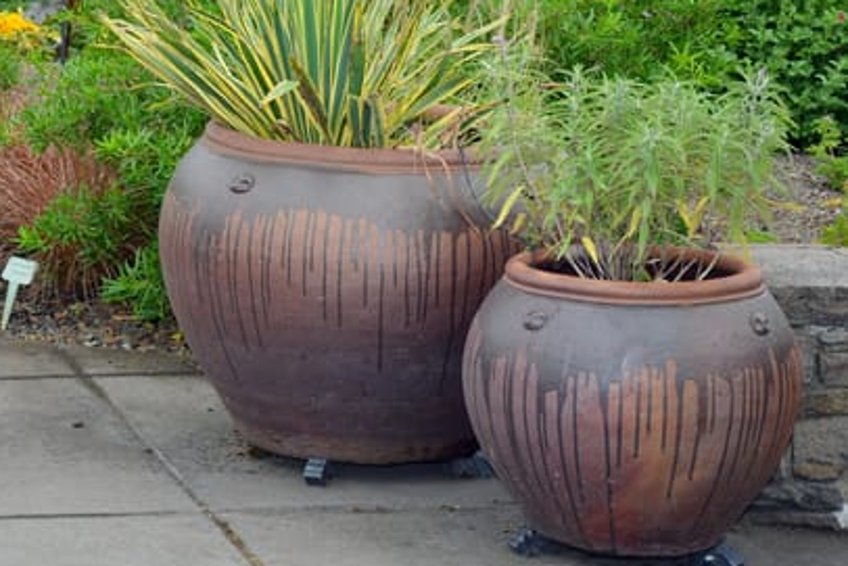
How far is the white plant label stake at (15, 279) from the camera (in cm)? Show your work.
Edge pixels: (36, 262), (1, 328)
Real size ~ 26.9 cm
Size in pixels = sqrt((36 - 1)**2 + (328 - 262)**2) = 75 px
Focal length ~ 1780 px
Distance = focal length * real size / size in pixels = 1780 * 26.9 / 75 = 638.4 cm
